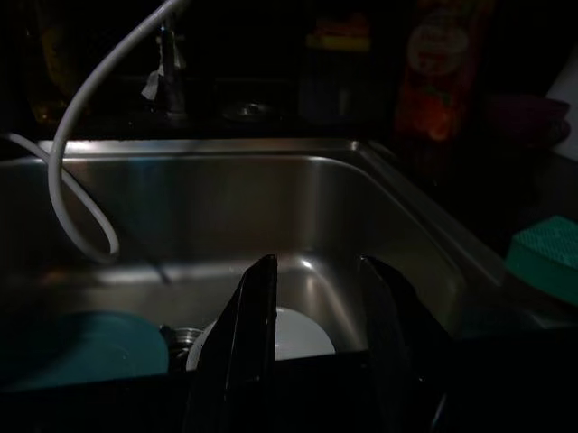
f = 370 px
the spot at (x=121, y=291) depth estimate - 50.5 cm
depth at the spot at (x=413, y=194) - 39.8 cm
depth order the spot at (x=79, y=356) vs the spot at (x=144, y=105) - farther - the spot at (x=144, y=105)
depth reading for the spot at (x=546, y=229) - 24.4 cm
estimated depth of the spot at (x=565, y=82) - 47.8 cm
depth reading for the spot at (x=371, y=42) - 50.9 cm
